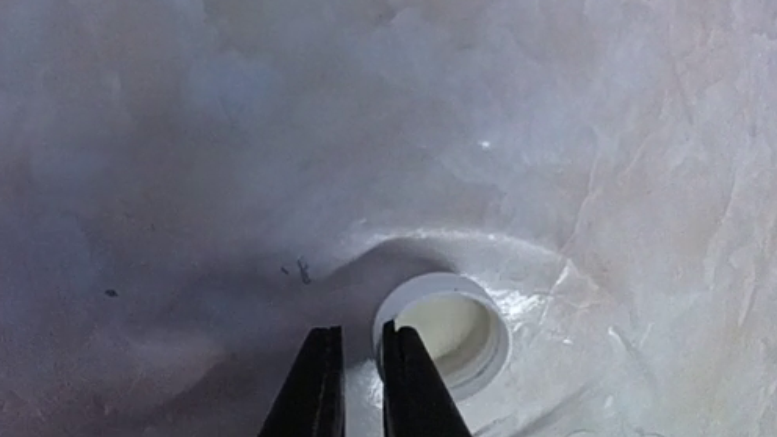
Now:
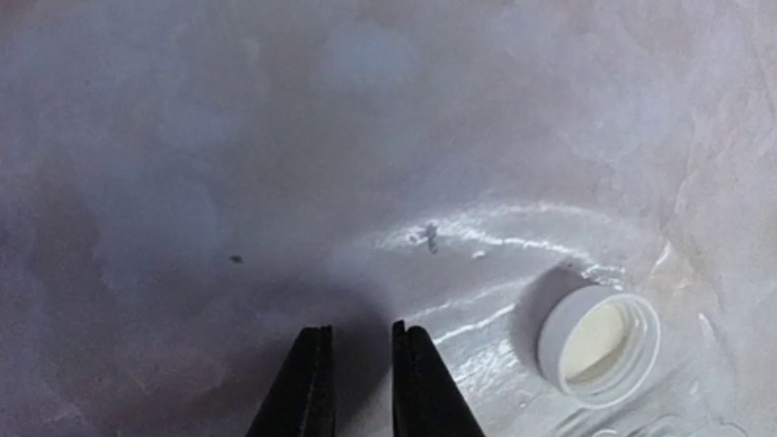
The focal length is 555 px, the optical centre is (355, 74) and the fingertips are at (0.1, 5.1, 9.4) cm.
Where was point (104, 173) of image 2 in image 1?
out of view
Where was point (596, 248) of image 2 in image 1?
[485, 272]
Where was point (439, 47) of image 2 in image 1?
[305, 74]
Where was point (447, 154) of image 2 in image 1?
[315, 184]
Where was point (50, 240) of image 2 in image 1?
out of view
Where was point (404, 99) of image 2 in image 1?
[269, 129]
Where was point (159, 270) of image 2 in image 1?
[41, 304]
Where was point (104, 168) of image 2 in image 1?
out of view
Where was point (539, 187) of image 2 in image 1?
[418, 214]
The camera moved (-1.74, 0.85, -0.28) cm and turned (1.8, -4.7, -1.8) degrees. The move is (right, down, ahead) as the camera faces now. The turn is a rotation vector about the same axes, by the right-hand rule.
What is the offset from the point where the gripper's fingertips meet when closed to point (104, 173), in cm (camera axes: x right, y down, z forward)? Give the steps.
In image 1: out of view, so can't triangulate
Depth by eye ≈ 9.4 cm
Right of the camera ≈ -4.6 cm
Down from the camera ≈ 1.8 cm
From the fingertips = (right, down, depth) - fingertips = (-4.6, 1.8, 9.4) - (0.1, 5.1, 9.4) = (-4.7, -3.3, 0.0) cm
Is that point where the fingertips would close? no
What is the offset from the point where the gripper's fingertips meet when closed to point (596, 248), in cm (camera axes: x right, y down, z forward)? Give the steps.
In image 1: (485, 272)
Lens distortion: too large to triangulate
Depth by eye ≈ 11.0 cm
Right of the camera ≈ 5.3 cm
Down from the camera ≈ 3.8 cm
From the fingertips = (right, down, depth) - fingertips = (5.3, 3.8, 11.0) - (0.1, 5.1, 9.4) = (5.2, -1.3, 1.6) cm
Is that point where the fingertips would close? no
